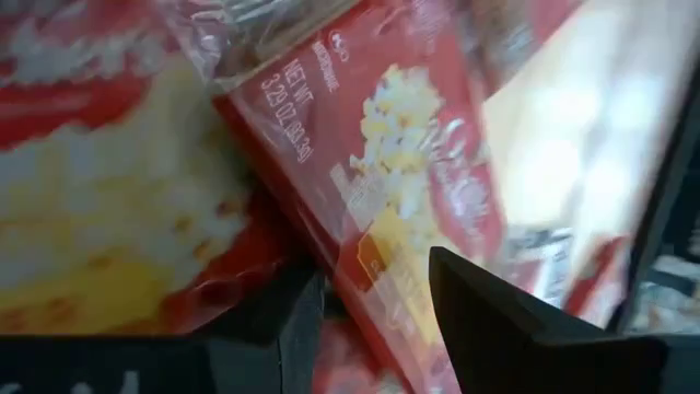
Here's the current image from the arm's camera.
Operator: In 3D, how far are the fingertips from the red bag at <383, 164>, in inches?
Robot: ~1.2 in
